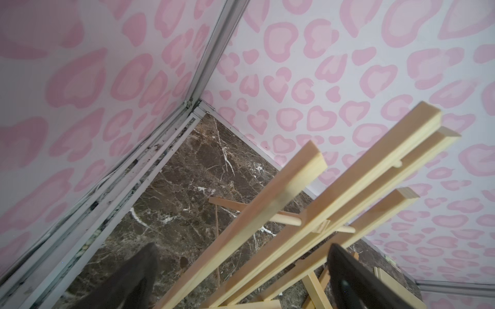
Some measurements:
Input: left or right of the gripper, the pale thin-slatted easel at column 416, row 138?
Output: Right.
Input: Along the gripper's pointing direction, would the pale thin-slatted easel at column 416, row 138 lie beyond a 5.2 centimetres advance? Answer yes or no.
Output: No.
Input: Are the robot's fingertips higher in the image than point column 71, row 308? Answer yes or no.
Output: Yes.
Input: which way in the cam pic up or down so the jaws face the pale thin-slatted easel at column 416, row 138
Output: Up.
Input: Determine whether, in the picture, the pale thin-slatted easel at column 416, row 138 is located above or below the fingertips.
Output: Above.
